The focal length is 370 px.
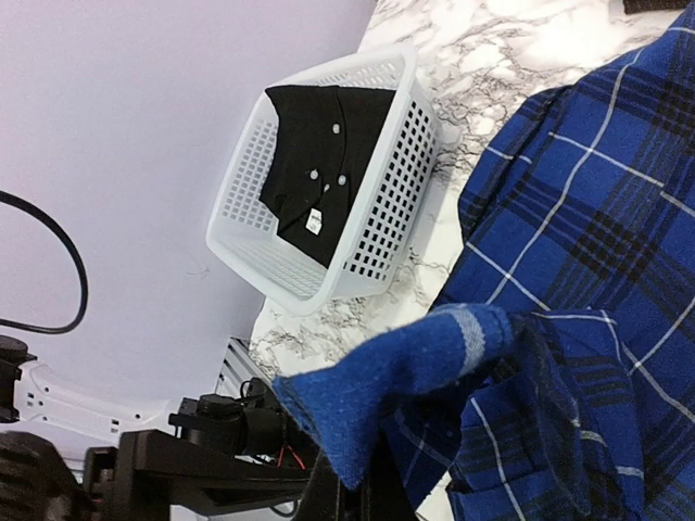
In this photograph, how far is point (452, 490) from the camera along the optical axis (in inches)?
9.28

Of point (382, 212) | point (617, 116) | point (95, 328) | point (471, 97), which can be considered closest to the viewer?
point (617, 116)

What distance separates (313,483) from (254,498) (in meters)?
0.10

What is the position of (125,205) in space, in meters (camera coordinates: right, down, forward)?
(-0.316, -0.077, 0.491)

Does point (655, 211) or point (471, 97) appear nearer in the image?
point (655, 211)

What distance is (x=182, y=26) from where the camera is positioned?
465 millimetres

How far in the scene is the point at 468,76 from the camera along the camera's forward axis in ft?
1.22

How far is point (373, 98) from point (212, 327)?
453 millimetres

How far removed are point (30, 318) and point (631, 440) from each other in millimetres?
706

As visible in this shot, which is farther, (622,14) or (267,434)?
(267,434)

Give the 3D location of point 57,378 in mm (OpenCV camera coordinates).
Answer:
(-300, 128, 307)

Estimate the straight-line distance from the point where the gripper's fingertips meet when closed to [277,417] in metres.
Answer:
0.37

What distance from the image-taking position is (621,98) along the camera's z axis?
0.21m

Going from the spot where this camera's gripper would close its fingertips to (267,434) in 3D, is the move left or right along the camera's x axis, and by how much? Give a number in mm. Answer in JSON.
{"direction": "left", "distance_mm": 85}

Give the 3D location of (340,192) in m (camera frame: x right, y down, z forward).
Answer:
(0.002, -0.077, 0.441)

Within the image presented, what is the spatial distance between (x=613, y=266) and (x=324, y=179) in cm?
35.7

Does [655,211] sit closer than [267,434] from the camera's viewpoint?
Yes

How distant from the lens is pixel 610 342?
0.596ft

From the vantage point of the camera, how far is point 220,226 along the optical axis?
558mm

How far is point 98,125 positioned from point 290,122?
0.28m

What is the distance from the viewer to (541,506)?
0.18 meters

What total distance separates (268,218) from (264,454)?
1.148 ft

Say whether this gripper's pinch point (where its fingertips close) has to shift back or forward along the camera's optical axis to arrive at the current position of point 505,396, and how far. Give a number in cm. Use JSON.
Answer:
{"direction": "forward", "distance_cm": 12.9}

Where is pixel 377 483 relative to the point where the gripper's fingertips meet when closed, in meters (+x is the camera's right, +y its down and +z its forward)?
(0.007, -0.005, -0.026)

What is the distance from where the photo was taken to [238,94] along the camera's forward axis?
0.55 meters

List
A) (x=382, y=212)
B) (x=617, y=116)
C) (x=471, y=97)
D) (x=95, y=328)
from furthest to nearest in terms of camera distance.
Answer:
1. (x=95, y=328)
2. (x=471, y=97)
3. (x=382, y=212)
4. (x=617, y=116)

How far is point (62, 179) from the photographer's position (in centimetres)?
42.6
